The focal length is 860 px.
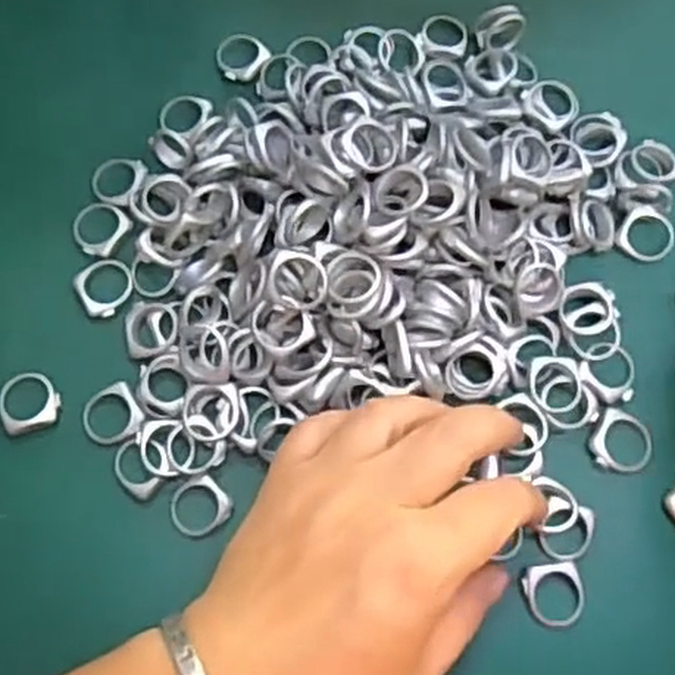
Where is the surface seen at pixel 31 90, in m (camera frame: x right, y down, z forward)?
(-0.133, -0.107, 0.363)

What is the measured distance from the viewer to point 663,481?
34.1 centimetres

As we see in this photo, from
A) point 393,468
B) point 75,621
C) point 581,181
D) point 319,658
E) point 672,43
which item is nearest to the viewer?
point 319,658

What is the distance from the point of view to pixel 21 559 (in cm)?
31.9

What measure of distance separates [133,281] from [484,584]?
0.175 m

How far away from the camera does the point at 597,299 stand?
348mm

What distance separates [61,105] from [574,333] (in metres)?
0.236

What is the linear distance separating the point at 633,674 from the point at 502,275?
0.497 feet

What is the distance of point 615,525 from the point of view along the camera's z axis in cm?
33.3

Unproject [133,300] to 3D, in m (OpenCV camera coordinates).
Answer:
(-0.082, -0.015, 0.342)

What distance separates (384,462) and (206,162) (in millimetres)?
142

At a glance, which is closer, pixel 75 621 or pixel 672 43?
pixel 75 621

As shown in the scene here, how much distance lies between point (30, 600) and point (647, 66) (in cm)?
34.9

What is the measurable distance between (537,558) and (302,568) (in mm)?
103

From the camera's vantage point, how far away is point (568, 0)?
402 mm

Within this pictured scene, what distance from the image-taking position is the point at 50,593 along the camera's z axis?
317mm

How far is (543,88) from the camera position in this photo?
37.0 centimetres

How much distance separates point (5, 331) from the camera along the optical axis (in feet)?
1.115

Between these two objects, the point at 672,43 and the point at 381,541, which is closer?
the point at 381,541

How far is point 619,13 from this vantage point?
1.324 ft

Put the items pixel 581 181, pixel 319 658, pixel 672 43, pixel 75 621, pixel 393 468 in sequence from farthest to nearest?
pixel 672 43 > pixel 581 181 > pixel 75 621 > pixel 393 468 > pixel 319 658

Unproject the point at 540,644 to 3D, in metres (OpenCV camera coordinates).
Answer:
(0.072, 0.109, 0.319)

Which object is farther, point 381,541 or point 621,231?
point 621,231
